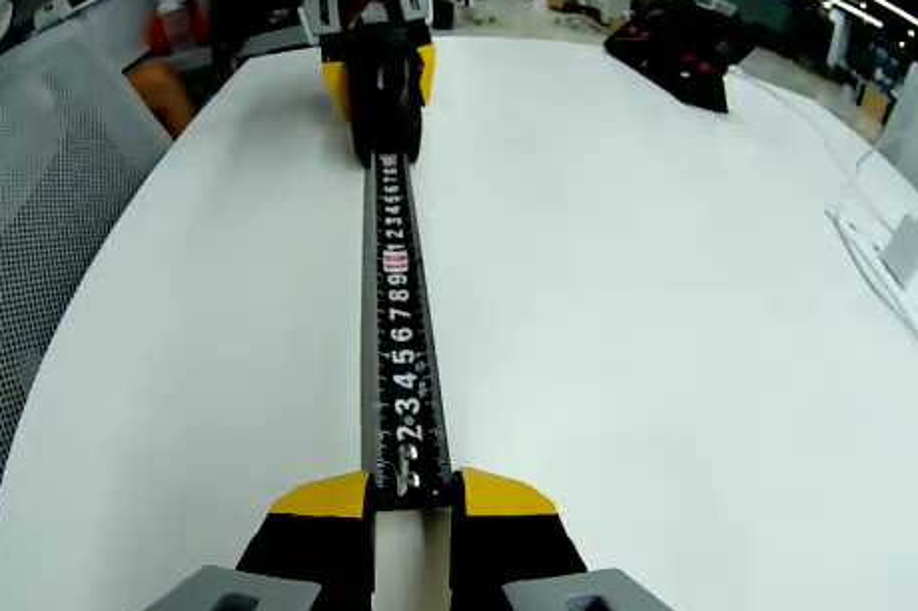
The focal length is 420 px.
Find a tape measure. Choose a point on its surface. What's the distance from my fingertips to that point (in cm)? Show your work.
Where the fingertips would meet: at (428, 455), depth ≈ 12.5 cm
Tape measure: at (406, 444), depth ≈ 12.3 cm
Ahead = object depth − fingertip depth = 12.3 − 12.5 = -0.2 cm
Right of the fingertips ≈ -0.7 cm
Down from the fingertips ≈ -0.5 cm
Total distance = √(ahead² + right² + down²) = √((-0.2)² + (-0.7)² + (-0.5)²) = 0.9 cm
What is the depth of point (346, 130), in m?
0.32
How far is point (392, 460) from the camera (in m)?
0.12
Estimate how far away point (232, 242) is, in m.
0.22
